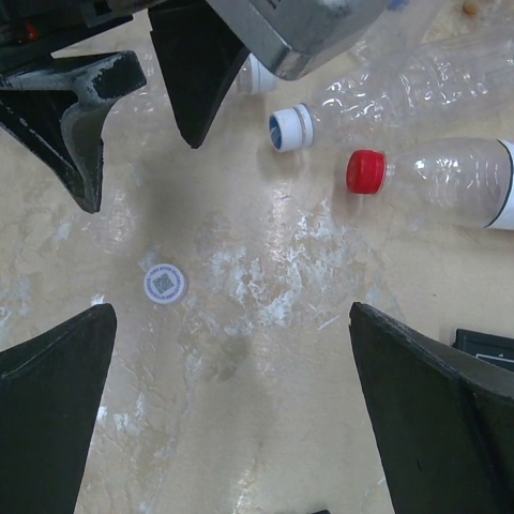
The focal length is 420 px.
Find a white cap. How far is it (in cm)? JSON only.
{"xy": [289, 123], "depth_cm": 29.9}
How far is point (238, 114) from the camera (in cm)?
34.6
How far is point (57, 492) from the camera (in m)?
0.11
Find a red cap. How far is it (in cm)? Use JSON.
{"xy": [366, 168], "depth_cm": 29.7}
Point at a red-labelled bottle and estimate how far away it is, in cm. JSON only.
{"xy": [458, 181], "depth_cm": 29.5}
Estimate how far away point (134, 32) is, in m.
0.36
